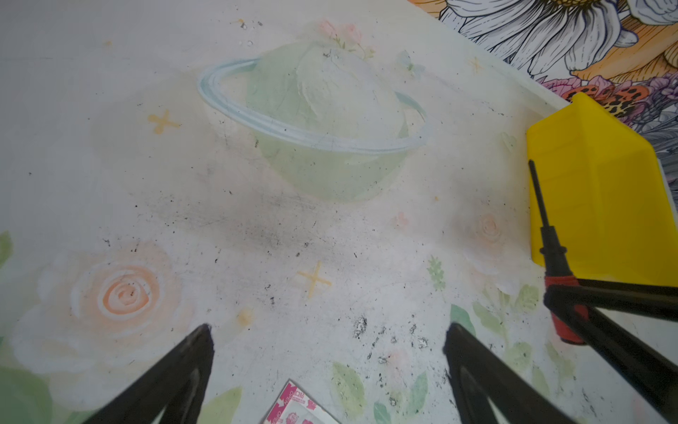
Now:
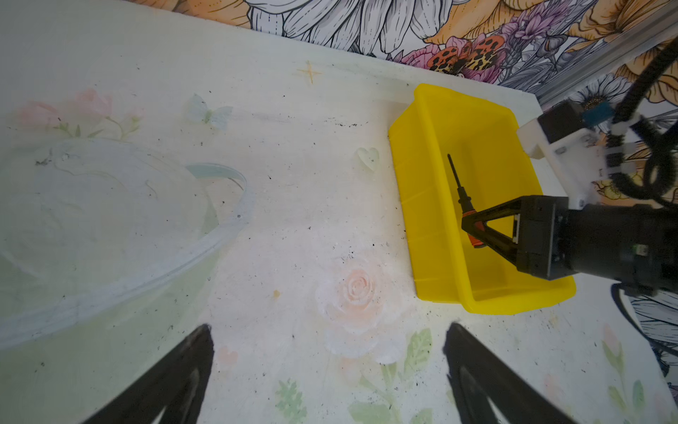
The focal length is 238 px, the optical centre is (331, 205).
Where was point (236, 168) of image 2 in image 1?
[422, 106]
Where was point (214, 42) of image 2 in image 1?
[419, 22]
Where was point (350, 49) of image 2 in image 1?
[504, 60]
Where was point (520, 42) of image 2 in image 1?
[664, 100]
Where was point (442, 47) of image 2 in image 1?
[584, 83]
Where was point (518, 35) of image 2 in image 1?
[665, 92]
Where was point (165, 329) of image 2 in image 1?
[373, 181]
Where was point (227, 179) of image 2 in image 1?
[416, 110]
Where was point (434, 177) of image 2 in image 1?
[582, 160]
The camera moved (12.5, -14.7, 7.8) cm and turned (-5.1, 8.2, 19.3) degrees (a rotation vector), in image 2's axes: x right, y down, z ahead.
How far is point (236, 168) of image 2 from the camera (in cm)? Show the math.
Same point in image 1: (422, 106)
Lens distortion: small, but non-square pixels can throw off triangulation
Depth by eye: about 24.8 cm
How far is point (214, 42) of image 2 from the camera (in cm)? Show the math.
Same point in image 1: (419, 22)
Lens distortion: small, but non-square pixels can throw off triangulation
Depth by eye: about 28.4 cm
